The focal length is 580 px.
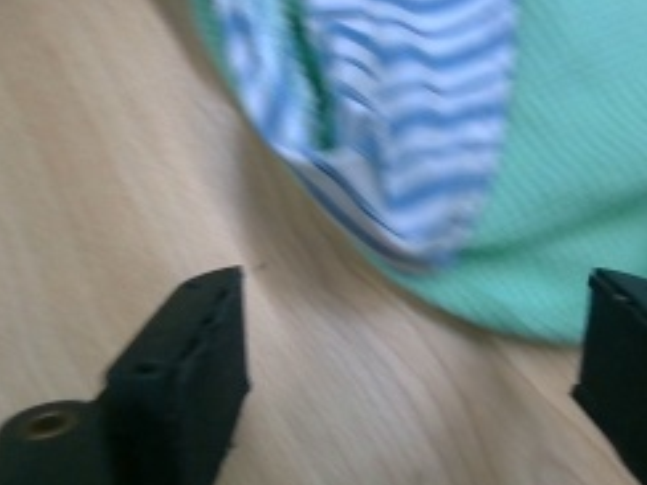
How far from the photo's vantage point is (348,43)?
133mm

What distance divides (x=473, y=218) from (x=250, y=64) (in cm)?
6.5

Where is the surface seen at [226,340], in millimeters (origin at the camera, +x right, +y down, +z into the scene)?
(-14, 14, 83)

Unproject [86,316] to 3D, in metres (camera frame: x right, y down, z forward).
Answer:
(-0.049, 0.016, 0.124)

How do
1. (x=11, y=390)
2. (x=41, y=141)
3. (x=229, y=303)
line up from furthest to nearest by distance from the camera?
(x=41, y=141) → (x=11, y=390) → (x=229, y=303)

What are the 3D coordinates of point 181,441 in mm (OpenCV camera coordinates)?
(-16, 23, 66)

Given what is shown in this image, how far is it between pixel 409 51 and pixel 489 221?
4.3 cm

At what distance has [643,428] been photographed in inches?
3.01

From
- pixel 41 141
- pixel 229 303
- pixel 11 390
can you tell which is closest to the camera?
pixel 229 303

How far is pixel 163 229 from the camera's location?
0.13 metres

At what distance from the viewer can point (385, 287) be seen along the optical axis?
0.425ft

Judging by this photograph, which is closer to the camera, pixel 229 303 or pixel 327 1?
pixel 229 303

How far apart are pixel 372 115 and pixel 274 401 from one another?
65mm

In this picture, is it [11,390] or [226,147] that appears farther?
[226,147]

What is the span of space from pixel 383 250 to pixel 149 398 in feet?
0.24

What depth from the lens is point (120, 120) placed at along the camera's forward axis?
0.14m

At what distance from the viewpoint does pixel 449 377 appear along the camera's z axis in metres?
0.12

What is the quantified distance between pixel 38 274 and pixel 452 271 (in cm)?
8.9

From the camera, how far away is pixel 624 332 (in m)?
0.08

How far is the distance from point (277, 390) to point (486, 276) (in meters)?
0.05

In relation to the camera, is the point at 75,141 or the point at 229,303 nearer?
the point at 229,303

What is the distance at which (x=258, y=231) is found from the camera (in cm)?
13.3

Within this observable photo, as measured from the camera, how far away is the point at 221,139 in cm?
14.1
